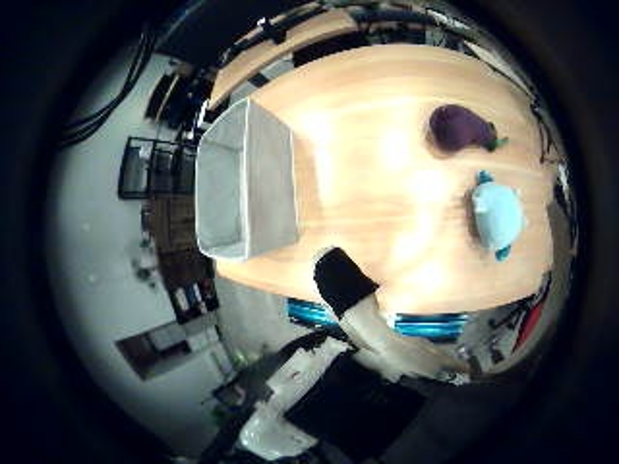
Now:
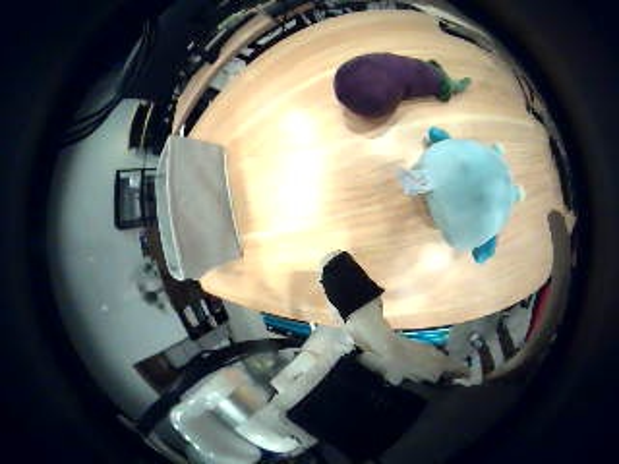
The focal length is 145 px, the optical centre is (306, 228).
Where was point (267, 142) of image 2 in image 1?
[352, 139]
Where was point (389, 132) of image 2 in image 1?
[456, 164]
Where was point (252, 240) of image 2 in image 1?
[314, 228]
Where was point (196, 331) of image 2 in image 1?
[184, 315]
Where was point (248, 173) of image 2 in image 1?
[324, 162]
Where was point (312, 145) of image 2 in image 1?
[399, 156]
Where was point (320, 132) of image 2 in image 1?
[406, 147]
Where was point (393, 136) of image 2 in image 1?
[458, 167]
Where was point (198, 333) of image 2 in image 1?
[186, 317]
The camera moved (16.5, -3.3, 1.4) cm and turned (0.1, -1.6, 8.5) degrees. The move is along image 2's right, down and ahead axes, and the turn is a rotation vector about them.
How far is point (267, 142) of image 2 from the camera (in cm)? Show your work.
Same point in image 1: (352, 139)
Lens distortion: too large to triangulate
Depth by eye ≈ 27.7 cm
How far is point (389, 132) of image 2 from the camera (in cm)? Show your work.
Same point in image 1: (456, 164)
Lens distortion: too large to triangulate
Depth by eye ≈ 16.8 cm
